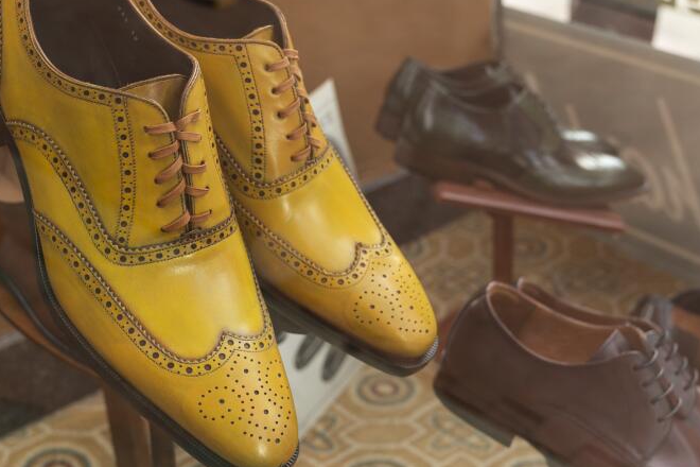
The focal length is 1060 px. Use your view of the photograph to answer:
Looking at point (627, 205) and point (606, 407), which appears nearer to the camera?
point (606, 407)

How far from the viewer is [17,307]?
0.89 metres

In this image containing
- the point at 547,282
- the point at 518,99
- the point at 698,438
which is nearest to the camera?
the point at 698,438

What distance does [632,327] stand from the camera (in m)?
0.92

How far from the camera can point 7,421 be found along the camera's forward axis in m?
1.49

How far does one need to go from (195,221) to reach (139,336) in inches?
3.4

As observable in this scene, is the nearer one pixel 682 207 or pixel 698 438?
pixel 698 438

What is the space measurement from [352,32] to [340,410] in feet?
1.85

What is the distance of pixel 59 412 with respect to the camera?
1.53 meters

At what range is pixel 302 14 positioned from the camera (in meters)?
1.31

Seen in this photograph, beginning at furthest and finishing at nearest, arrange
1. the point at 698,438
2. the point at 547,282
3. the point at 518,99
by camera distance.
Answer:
the point at 547,282 → the point at 518,99 → the point at 698,438

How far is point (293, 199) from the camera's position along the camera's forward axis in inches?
29.9

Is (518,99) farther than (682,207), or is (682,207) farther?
(682,207)

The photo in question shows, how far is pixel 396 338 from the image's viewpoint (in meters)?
0.74

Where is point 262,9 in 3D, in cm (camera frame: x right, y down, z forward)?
(-7, -17, 80)

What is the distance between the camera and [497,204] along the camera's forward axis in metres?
1.30

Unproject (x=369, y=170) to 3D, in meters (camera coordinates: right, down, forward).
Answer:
(0.02, -0.07, 1.19)

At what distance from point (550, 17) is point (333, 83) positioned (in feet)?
2.20

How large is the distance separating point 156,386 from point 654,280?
117 centimetres

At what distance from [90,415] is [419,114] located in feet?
2.12

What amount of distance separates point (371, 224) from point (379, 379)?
69 centimetres

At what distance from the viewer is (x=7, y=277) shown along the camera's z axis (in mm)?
866

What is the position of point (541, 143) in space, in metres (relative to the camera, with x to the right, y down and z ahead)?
(0.24, -0.11, 1.33)
